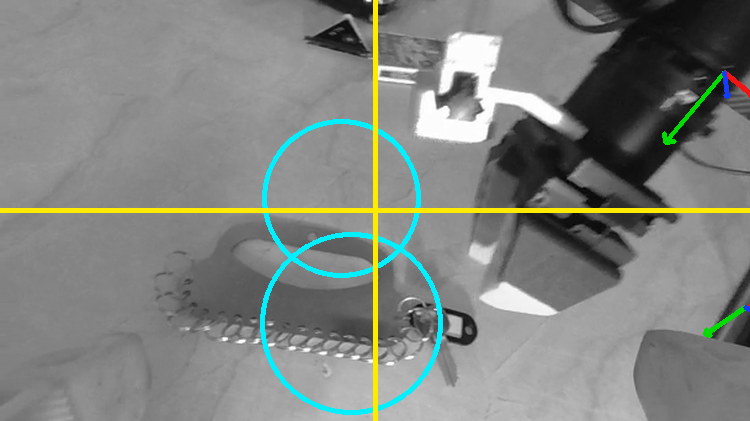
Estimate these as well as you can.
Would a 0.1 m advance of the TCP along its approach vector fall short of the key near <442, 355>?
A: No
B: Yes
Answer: B: Yes
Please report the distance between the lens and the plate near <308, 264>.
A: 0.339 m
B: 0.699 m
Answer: A: 0.339 m
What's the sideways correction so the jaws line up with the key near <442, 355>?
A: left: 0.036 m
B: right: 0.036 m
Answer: B: right: 0.036 m
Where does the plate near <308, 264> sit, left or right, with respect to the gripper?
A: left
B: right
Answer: A: left
